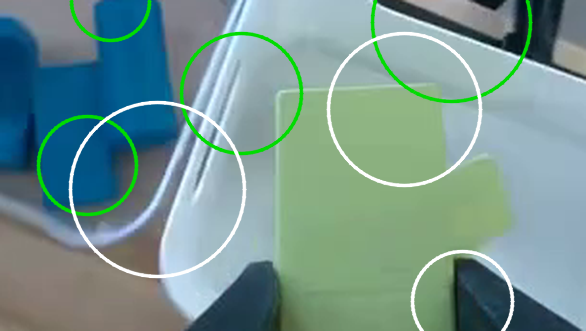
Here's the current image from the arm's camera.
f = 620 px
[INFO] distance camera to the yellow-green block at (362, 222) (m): 0.099
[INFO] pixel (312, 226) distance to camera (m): 0.099
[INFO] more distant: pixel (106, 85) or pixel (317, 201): pixel (106, 85)
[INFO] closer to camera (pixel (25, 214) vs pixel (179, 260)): pixel (179, 260)
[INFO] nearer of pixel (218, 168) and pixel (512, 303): pixel (512, 303)
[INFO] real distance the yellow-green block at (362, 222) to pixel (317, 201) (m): 0.008
